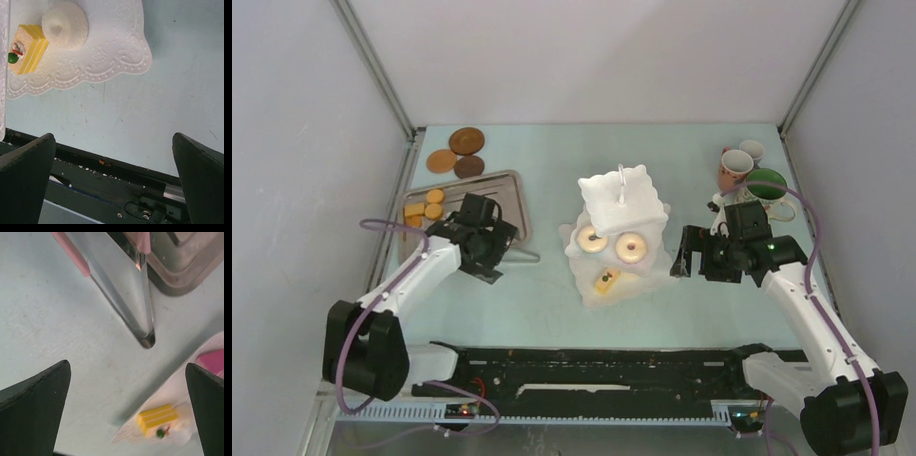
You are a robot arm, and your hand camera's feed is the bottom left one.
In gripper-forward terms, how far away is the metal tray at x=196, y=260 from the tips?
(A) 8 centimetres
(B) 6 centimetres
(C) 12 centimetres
C
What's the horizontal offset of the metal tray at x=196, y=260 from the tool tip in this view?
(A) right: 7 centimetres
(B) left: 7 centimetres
A
